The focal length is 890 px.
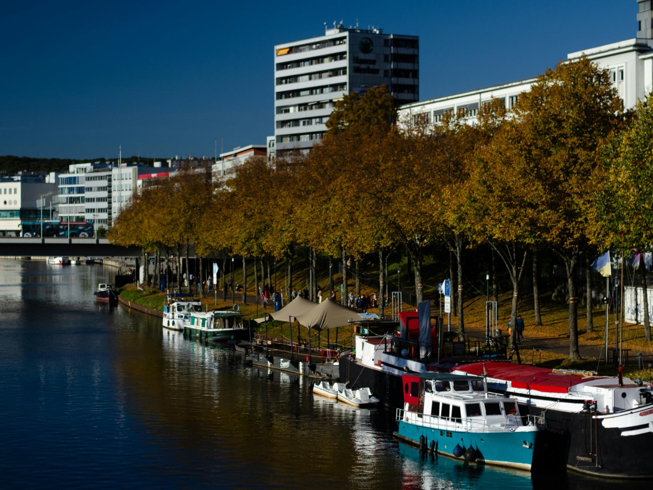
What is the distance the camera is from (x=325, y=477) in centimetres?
3912

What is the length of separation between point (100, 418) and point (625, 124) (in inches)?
1466

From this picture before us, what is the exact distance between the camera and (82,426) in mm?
49464

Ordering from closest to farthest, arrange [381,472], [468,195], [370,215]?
[381,472] < [468,195] < [370,215]

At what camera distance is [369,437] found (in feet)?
152

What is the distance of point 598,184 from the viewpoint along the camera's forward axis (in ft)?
175

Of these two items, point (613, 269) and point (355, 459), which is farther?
point (613, 269)

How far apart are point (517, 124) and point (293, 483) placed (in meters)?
32.5

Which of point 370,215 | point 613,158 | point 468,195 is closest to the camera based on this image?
point 613,158

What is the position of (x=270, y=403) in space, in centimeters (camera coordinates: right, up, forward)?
(-350, -992, 5558)

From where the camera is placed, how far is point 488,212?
2361 inches

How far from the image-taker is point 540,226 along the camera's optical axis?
5485 cm

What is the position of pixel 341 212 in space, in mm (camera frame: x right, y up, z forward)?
(1303, 2827, 78191)

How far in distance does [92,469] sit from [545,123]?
34.3 m

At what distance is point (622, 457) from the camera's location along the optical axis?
124 ft

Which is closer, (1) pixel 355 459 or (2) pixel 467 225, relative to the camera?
(1) pixel 355 459

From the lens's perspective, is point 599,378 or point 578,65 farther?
point 578,65

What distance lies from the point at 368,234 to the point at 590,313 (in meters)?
18.7

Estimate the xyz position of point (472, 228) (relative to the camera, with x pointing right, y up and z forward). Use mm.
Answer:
(10243, 1163, 62277)

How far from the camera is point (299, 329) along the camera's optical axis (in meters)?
75.4

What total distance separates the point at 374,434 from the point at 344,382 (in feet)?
39.5

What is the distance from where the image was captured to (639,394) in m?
39.1

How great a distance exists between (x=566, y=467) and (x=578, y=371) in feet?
26.1
